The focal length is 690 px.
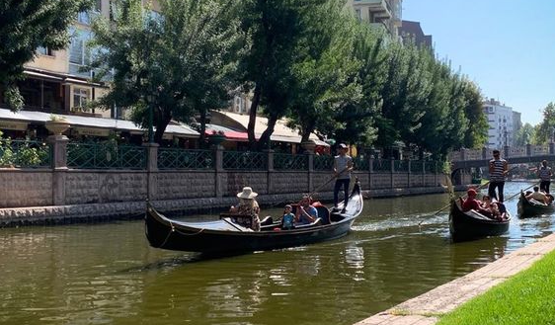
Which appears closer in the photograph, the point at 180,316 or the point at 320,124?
the point at 180,316

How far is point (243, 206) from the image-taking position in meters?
15.2

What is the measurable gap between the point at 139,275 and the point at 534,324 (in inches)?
307

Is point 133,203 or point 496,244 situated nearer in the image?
point 496,244

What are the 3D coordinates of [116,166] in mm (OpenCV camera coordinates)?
(-6051, 149, 25866)

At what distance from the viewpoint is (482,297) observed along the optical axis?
7707mm

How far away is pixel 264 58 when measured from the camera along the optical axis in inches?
1324

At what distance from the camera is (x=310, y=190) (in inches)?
1530

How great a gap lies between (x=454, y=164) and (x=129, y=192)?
55.6 meters

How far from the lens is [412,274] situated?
12548 millimetres

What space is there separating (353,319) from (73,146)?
1766 cm

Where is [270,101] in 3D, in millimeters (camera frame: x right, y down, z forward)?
(-372, -3086, 34766)

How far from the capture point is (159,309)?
9.27 meters

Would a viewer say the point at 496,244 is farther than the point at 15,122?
No

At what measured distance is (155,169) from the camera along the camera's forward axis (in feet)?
89.9

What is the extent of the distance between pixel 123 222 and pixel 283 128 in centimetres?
2594

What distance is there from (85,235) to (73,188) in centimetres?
502

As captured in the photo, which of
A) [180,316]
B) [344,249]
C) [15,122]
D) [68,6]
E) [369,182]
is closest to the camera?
[180,316]

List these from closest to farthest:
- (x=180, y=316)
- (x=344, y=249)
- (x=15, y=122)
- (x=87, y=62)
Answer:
(x=180, y=316)
(x=344, y=249)
(x=15, y=122)
(x=87, y=62)

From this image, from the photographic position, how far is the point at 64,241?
17.4 m

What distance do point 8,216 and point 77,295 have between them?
11.6 meters

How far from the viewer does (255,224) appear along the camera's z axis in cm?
1509

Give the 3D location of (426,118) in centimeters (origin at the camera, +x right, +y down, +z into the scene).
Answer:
(1199, -358, 5548)
